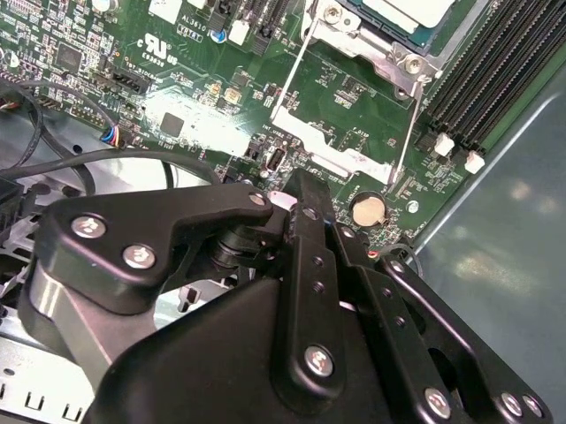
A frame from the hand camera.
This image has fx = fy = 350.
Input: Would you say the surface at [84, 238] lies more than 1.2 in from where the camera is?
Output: yes
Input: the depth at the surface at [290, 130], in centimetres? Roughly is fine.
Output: 14 cm
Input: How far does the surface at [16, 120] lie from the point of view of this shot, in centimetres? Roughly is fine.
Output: 21 cm
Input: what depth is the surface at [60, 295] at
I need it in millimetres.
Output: 68 mm
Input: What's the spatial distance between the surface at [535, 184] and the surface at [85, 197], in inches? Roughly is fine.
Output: 7 in
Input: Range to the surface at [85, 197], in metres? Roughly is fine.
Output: 0.08 m
